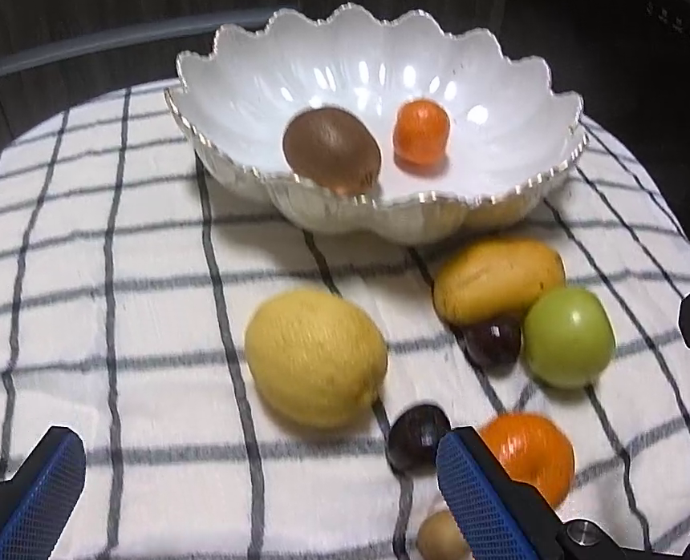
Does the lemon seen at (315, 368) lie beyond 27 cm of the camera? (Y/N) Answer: N
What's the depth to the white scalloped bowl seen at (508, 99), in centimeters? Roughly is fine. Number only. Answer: 37
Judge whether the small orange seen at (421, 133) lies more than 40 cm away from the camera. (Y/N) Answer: N
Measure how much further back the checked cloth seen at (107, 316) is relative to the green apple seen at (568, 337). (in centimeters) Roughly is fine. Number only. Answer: 3
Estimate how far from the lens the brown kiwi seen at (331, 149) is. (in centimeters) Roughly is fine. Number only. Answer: 28
